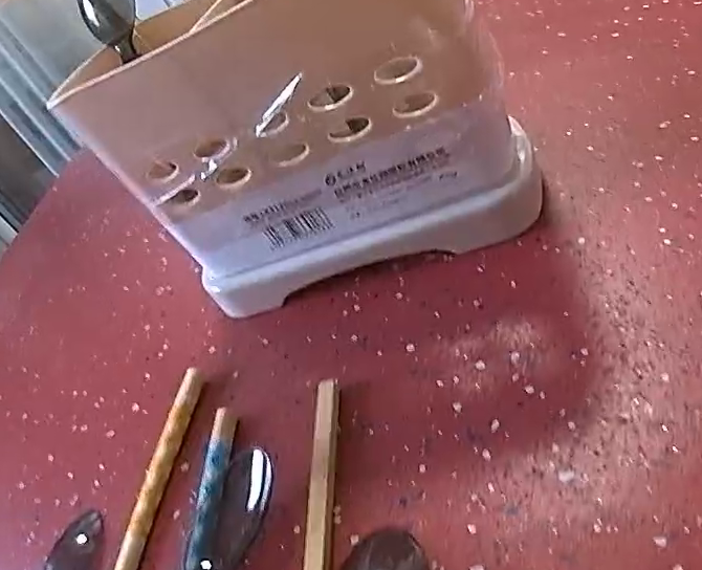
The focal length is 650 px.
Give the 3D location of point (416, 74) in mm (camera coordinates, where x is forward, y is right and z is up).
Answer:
(210, 21, 72)

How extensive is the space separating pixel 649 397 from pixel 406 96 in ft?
0.410

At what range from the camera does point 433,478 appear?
18.5 cm

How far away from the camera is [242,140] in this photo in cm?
22.8

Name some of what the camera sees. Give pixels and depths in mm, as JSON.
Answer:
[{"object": "beige utensil holder", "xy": [301, 151], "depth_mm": 232}]

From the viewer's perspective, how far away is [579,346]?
0.196m

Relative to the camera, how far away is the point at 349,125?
223 mm

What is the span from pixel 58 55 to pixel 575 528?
90.2 cm

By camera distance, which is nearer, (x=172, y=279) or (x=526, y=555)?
(x=526, y=555)

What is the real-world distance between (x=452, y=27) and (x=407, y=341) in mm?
112

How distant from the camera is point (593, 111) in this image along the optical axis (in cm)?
29.1

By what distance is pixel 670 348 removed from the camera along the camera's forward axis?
18.0 centimetres

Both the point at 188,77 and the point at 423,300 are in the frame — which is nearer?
the point at 188,77

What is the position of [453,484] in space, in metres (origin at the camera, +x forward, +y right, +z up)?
(0.180, 0.030, -0.058)

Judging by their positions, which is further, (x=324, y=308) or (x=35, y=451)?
(x=35, y=451)

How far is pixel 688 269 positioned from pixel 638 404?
2.30 inches

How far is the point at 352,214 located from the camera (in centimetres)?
24.9

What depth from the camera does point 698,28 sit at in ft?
1.046
